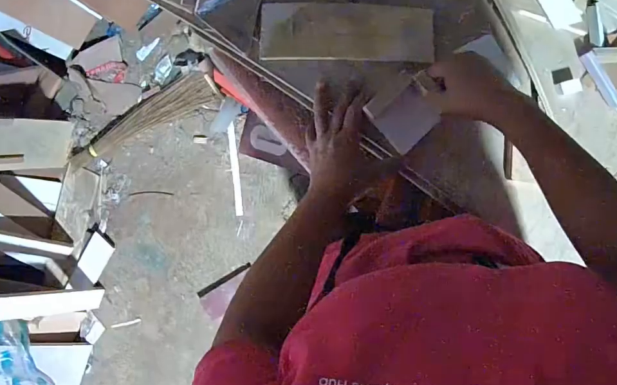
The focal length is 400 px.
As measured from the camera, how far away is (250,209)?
1299 millimetres

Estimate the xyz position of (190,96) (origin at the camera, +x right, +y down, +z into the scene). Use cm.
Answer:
(-40.1, -32.7, 127.2)

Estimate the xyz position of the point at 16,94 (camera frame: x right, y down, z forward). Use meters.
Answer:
(-1.135, -0.398, 1.188)

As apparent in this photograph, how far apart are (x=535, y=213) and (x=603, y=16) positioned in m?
0.360

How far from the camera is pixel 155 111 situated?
1277mm

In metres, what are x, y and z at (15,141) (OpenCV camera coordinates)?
(-1.038, -0.203, 1.108)

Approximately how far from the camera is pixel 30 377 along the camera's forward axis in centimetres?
110.1

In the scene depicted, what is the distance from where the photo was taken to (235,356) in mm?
316

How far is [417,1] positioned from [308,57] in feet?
0.588

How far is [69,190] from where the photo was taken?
130.2 cm

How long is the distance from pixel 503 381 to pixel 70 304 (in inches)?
61.38

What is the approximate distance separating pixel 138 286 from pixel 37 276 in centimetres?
43.4

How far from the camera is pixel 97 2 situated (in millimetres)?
1168

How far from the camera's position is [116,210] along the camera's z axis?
1.312m

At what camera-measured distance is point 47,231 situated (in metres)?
1.249

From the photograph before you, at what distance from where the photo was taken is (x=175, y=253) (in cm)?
129.5
